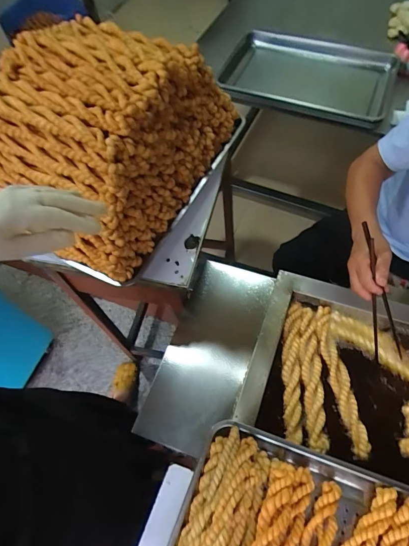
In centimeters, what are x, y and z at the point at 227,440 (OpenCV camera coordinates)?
(4.1, 29.5, 56.7)

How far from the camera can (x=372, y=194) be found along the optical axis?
770 millimetres

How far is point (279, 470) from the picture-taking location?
517mm

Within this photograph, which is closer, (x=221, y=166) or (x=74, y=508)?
(x=74, y=508)

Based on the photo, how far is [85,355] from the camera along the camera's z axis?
1540mm

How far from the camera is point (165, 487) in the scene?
621 millimetres

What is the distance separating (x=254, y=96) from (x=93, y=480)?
1.220 metres

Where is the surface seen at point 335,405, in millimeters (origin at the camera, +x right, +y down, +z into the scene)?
(287, 289, 698)

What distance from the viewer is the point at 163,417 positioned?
71.6 centimetres

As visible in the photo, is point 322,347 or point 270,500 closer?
point 270,500

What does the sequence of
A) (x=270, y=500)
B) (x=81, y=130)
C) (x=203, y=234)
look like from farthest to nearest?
1. (x=203, y=234)
2. (x=81, y=130)
3. (x=270, y=500)

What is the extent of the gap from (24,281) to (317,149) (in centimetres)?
165.2

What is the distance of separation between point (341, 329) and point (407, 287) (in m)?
0.439

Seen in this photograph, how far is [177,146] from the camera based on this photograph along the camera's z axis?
29.96 inches

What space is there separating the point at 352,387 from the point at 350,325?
0.152 meters

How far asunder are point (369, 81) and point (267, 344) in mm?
1154

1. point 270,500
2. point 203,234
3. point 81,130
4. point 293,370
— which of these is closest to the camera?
point 270,500

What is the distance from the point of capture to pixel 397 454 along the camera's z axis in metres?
0.638

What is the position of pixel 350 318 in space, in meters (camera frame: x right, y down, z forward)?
(0.358, 0.112, 0.800)

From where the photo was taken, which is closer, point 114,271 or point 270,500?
point 270,500

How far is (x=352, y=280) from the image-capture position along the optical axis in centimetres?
64.8

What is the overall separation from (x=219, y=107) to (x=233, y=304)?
481 mm

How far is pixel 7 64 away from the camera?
726mm
